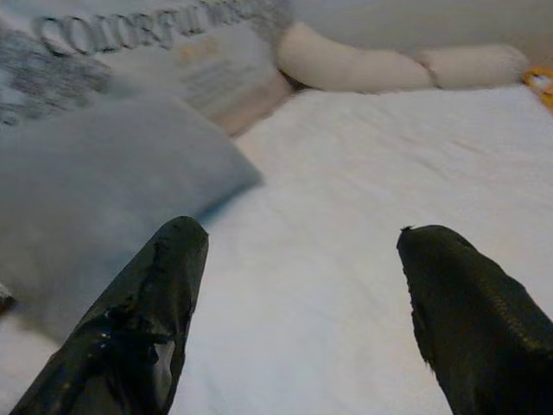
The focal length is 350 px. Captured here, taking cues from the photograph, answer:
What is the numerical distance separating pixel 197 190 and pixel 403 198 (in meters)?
0.326

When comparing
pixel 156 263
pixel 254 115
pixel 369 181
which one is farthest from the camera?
pixel 254 115

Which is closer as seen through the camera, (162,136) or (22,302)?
(22,302)

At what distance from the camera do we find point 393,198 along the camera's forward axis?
1.872ft

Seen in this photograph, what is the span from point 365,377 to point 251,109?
0.808 metres

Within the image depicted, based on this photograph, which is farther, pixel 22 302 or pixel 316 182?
pixel 316 182

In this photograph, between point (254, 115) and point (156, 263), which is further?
point (254, 115)

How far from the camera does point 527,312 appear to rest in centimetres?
6.2

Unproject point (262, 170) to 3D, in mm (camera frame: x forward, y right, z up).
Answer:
(707, -24, 68)

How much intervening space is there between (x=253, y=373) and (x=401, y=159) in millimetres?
504

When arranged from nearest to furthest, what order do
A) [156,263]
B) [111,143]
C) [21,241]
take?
[156,263] < [21,241] < [111,143]

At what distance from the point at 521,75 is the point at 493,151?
1.718 ft

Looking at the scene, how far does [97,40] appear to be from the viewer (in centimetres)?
60.6

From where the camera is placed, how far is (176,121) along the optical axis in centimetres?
55.0

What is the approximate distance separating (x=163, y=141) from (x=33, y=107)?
19.5 cm

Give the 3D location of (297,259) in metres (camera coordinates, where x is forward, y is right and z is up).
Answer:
(0.468, 0.031, -0.073)

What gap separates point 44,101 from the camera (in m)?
0.527

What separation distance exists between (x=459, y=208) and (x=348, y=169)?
21.5 cm

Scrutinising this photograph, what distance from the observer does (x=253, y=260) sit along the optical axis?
1.556ft

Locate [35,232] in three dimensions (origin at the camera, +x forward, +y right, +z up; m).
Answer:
(0.377, -0.254, -0.029)

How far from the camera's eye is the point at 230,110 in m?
0.918

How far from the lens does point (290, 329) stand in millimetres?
373

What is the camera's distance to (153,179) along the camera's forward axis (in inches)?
18.78
